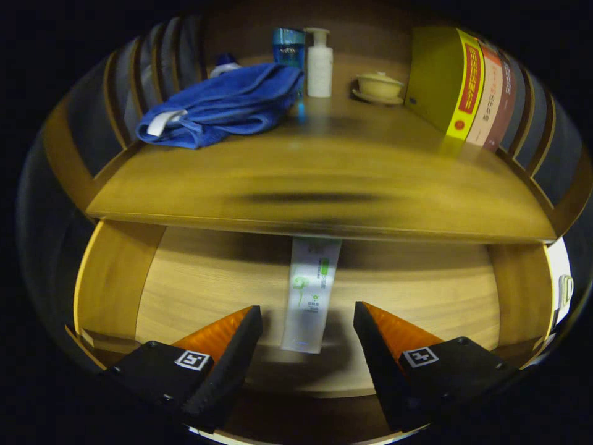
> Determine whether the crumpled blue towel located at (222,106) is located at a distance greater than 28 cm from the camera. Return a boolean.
False
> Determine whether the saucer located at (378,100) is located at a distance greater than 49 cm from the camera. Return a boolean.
False
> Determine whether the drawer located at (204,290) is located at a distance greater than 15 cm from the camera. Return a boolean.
True
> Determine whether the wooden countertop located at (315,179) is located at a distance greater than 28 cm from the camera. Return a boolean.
False
